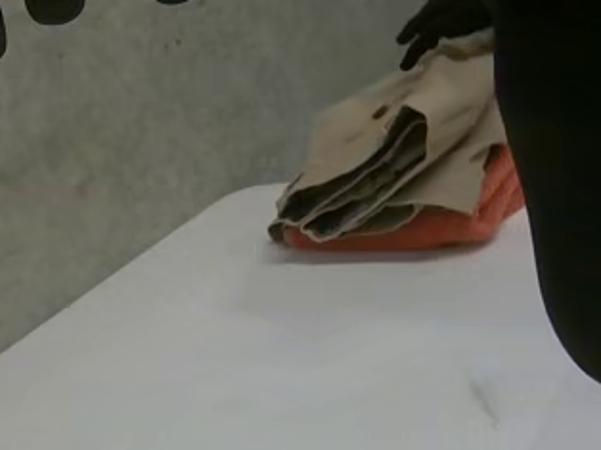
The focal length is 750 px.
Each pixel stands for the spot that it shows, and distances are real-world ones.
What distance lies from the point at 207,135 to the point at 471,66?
458mm

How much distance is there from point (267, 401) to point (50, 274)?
392mm

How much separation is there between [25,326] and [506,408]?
0.525m

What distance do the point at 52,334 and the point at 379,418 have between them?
0.418 m

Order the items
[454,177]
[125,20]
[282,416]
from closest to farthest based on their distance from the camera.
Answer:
[282,416] → [454,177] → [125,20]

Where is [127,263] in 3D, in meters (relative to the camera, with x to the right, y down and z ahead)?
(-0.207, 0.045, 0.882)

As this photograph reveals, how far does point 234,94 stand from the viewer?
3.459 ft

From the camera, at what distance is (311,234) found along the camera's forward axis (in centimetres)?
67.2

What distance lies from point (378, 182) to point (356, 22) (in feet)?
2.509

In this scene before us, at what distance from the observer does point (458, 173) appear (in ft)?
1.960

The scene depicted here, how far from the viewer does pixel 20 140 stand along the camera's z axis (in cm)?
76.9

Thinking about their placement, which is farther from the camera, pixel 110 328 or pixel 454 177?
pixel 110 328

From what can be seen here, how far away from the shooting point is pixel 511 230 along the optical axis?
63.9cm

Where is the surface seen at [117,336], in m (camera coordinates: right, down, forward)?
(-0.168, 0.102, 0.675)

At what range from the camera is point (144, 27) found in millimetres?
924

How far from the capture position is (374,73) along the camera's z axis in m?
1.363

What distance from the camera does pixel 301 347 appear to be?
552 mm

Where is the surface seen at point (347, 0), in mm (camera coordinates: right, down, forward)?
(73, -368, 1294)

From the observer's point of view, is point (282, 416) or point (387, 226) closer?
point (282, 416)

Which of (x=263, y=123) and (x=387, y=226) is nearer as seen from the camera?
(x=387, y=226)

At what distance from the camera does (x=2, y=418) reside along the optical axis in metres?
0.589

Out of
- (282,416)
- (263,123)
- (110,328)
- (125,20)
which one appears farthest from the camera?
(263,123)

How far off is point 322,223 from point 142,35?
1.330ft
